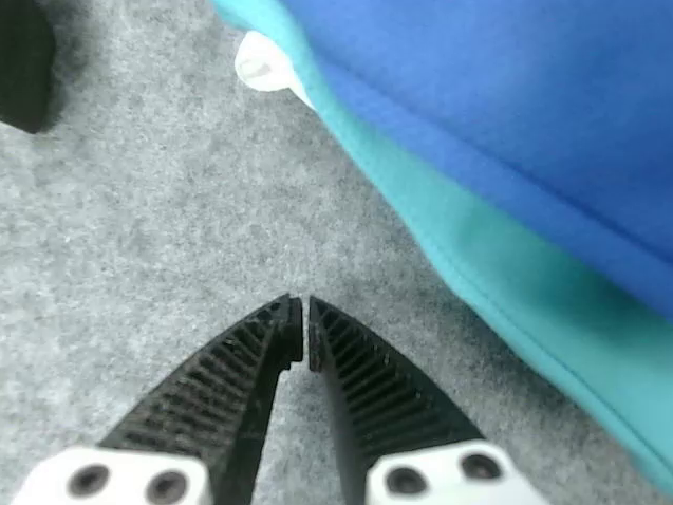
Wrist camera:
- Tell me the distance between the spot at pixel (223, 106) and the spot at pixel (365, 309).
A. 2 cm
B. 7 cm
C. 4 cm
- B
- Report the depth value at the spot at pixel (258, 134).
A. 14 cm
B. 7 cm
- A
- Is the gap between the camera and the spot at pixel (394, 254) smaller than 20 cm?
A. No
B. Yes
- B
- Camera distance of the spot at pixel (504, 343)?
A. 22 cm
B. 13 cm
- B
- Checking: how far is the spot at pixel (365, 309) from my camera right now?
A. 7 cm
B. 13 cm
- B
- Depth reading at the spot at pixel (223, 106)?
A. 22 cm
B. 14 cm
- B
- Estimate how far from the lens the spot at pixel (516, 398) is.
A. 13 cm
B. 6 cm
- A
